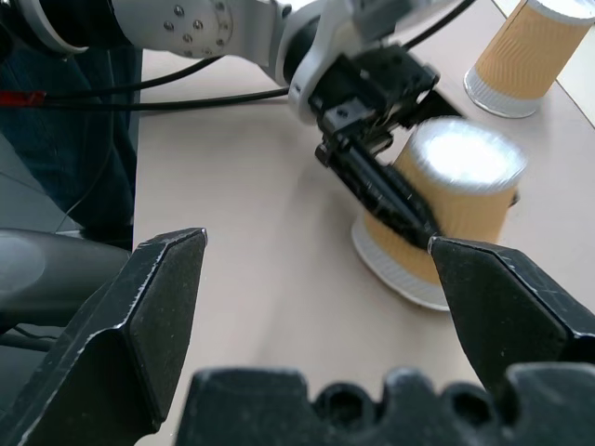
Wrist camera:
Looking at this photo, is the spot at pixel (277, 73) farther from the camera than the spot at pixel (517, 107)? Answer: Nope
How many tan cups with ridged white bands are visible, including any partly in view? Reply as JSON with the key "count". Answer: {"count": 2}
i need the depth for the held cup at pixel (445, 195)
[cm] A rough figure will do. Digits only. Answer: 17
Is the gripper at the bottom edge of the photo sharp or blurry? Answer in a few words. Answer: Blurry, out of focus
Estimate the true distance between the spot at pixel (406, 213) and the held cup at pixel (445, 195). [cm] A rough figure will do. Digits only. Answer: 2
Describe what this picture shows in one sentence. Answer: A wrist camera looks past its own black gripper at another robot arm gripping an upside-down tan cup on a pale table, with a similar cup near the top right corner.
